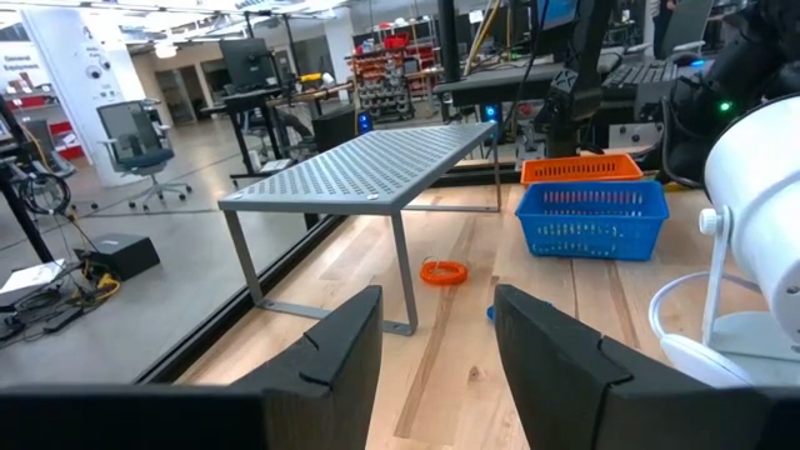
[request] Compute the distance between the fingertips and the grey perforated stand at pixel 368,175. Measure in inches. A rough figure will do. Just the number.
[reply] 13
